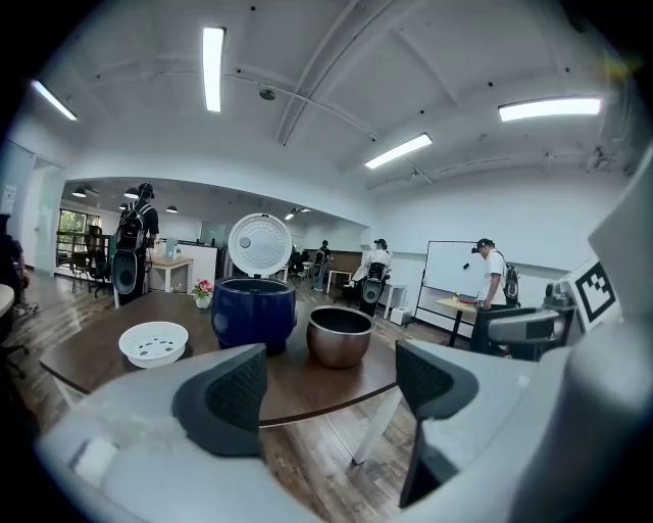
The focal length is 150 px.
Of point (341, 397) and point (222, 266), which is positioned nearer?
point (341, 397)

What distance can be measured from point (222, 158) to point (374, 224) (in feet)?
12.56

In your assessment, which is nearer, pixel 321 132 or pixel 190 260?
pixel 190 260

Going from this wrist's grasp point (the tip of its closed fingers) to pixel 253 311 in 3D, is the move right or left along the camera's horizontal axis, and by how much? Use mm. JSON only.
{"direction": "left", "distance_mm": 218}

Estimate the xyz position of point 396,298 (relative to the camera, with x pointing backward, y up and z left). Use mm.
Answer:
(-3278, -715, -1460)

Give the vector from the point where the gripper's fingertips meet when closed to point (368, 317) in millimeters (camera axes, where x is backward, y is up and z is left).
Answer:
(-430, -130, -128)

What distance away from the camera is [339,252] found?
522.8 cm

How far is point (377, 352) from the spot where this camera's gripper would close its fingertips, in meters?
0.52

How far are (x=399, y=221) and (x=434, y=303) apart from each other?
6.485 ft

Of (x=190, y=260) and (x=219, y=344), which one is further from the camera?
(x=190, y=260)

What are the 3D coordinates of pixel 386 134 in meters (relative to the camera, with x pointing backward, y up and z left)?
(-2.095, 2.302, -0.947)

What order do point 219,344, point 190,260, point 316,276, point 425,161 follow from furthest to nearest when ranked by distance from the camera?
1. point 316,276
2. point 425,161
3. point 190,260
4. point 219,344

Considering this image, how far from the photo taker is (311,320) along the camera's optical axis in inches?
17.40

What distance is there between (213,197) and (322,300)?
4.68 meters

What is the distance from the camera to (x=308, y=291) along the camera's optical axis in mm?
4349

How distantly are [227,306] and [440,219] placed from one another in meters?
3.40

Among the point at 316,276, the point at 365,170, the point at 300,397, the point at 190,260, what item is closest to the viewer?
the point at 300,397

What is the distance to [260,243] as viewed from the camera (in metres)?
0.61

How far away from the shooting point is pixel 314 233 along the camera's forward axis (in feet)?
18.02

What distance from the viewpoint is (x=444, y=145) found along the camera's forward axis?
5.876 ft

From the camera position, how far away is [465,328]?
79.75 inches

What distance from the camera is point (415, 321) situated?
9.275ft

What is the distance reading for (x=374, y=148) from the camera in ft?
8.26

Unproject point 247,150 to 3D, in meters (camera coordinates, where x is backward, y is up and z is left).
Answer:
(-2.385, 2.296, 1.655)

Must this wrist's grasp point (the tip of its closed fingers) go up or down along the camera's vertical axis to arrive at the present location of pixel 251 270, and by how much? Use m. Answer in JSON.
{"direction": "up", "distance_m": 0.040}

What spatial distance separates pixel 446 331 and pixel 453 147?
10.467 feet

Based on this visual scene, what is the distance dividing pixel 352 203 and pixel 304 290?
107.72 inches
